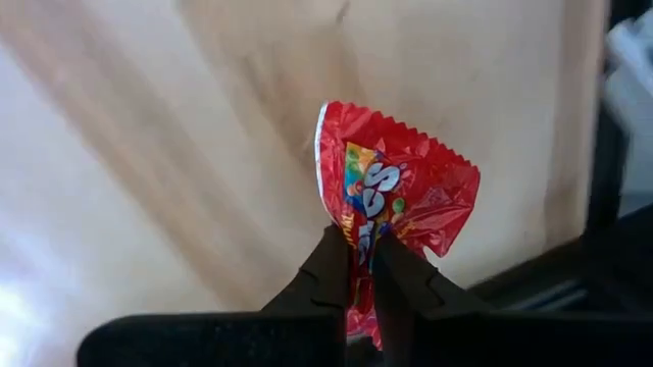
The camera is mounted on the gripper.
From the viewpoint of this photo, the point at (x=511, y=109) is 5 inches away.
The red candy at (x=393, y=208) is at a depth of 4 inches.
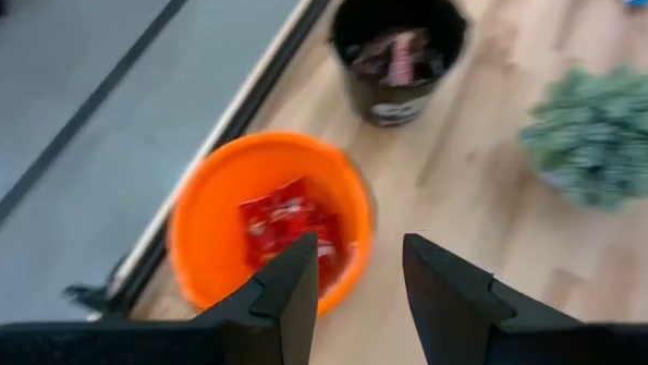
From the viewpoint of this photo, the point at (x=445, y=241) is 16 inches away.
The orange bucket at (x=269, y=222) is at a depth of 15 inches.
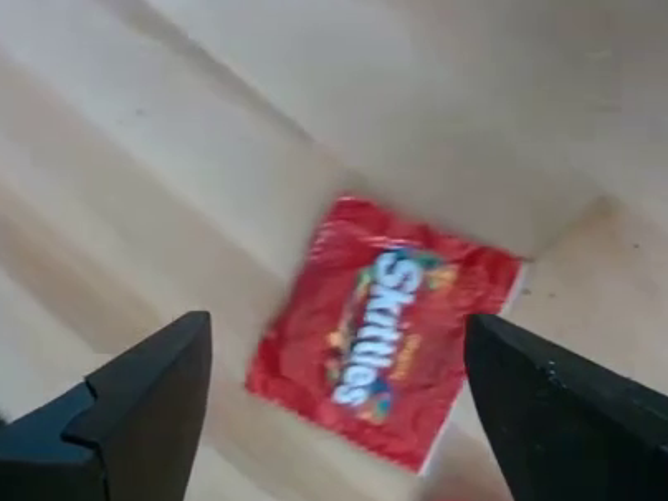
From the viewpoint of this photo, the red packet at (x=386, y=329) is 7 inches away.
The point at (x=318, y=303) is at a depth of 7 inches.
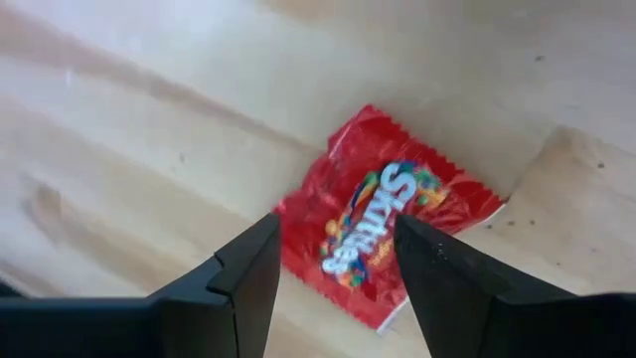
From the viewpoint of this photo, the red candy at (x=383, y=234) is 5 inches away.
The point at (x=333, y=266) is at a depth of 5 inches.
